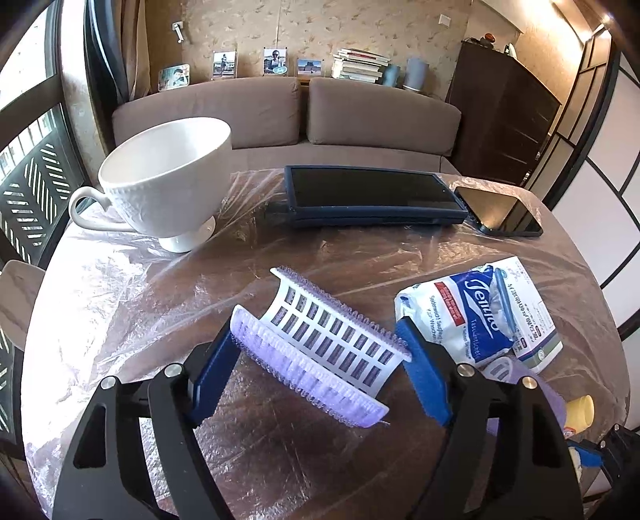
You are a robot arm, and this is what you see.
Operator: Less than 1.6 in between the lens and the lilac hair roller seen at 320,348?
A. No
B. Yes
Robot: A
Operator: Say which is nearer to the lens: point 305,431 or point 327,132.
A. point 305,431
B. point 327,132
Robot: A
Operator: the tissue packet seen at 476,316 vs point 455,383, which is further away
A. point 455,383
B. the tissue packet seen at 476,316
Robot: B
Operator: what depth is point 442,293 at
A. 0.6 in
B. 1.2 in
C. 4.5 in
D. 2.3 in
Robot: C
